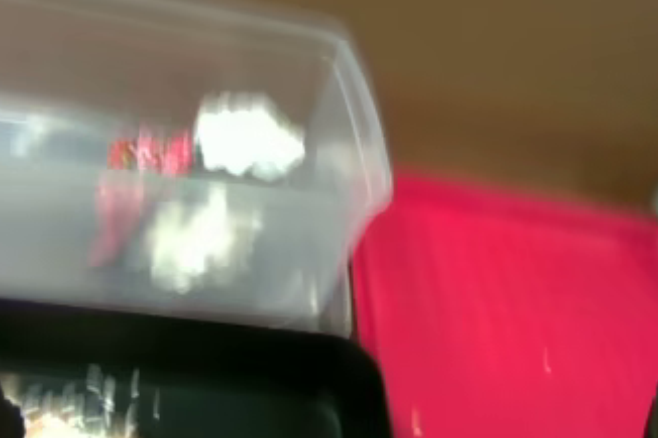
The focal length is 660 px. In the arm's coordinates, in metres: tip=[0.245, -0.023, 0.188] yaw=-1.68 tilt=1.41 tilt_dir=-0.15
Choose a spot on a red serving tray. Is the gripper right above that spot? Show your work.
Red serving tray: at (537, 301)
Where the gripper would land: below the image
Error right in the image ≈ 0.192 m
Error up in the image ≈ 0.252 m
Image right, in the arm's axes = (cos(yaw), sin(yaw)) = (cos(-1.68), sin(-1.68)) = (-0.109, -0.994)
Image up, in the arm's axes = (-sin(yaw), cos(yaw)) = (0.994, -0.109)
Move = error right * image right + error up * image up = 0.192 * (-0.109, -0.994) + 0.252 * (0.994, -0.109) = (0.230, -0.218) m
New position = tip + move = (0.245, -0.023) + (0.230, -0.218) = (0.475, -0.241) m
Distance to move = sqrt(0.230^2 + (-0.218)^2) = 0.317 m
Lined up (within 0.02 m)? 0.317 >= 0.02, so no
